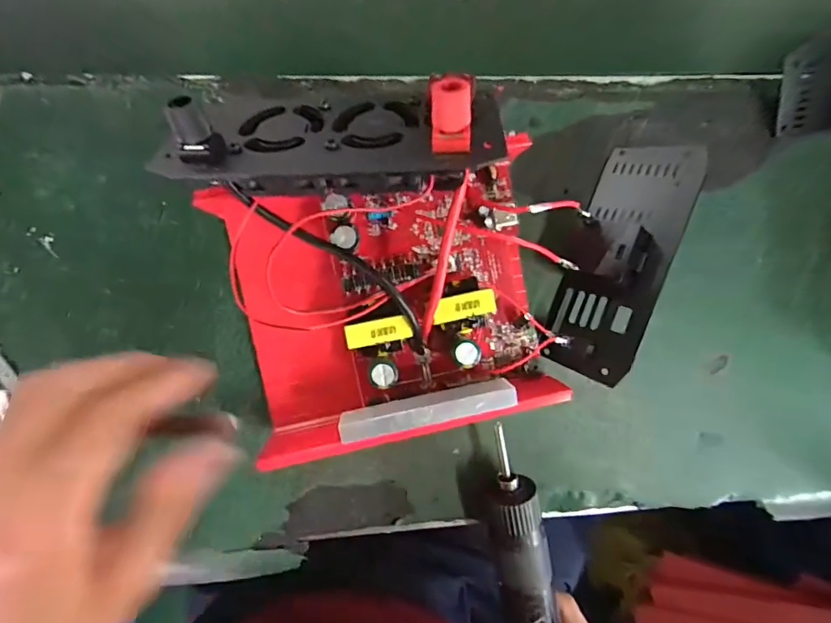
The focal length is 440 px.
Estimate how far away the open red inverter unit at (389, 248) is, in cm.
21.6
